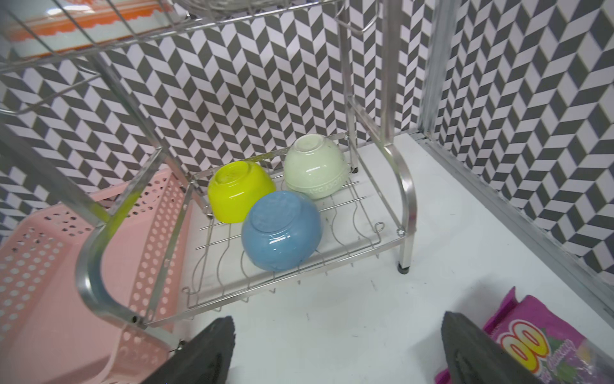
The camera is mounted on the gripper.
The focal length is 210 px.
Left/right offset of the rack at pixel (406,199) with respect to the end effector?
93 millimeters right
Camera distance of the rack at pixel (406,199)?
219 millimeters
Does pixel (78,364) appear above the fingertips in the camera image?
no
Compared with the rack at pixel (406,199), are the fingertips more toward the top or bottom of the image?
bottom
